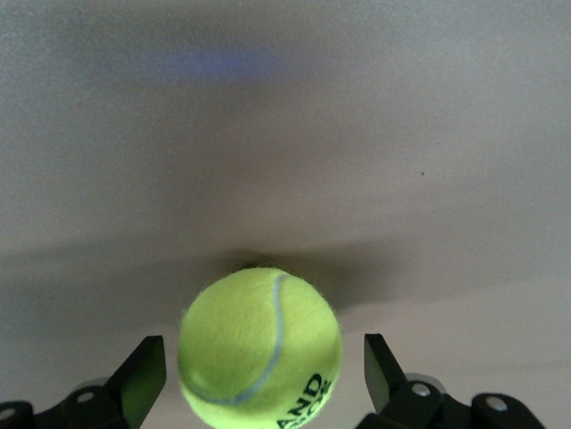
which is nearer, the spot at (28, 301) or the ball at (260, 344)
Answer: ball at (260, 344)
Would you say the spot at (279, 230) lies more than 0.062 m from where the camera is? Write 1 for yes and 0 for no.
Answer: 1
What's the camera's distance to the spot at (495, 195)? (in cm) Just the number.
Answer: 15
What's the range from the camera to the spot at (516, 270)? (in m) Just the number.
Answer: 0.17
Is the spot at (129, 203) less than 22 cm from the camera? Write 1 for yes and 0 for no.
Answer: 1
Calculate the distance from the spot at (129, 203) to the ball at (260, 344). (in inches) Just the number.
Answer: 3
